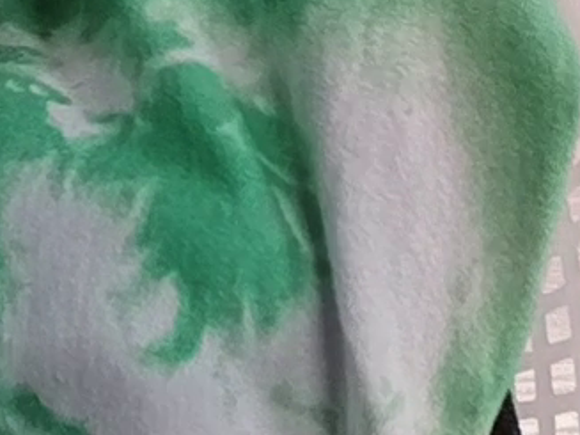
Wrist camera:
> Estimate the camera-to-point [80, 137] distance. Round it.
0.11 m
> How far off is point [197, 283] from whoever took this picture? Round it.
0.10 m
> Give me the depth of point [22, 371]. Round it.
0.10 m
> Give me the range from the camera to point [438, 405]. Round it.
0.10 m
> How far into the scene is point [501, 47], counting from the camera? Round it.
0.11 m
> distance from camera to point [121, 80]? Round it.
0.11 m
